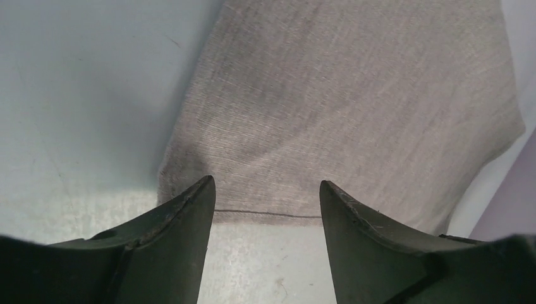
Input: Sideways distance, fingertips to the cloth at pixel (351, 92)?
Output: 6.0 cm to the right.
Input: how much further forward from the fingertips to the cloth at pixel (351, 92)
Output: ~7.4 cm.
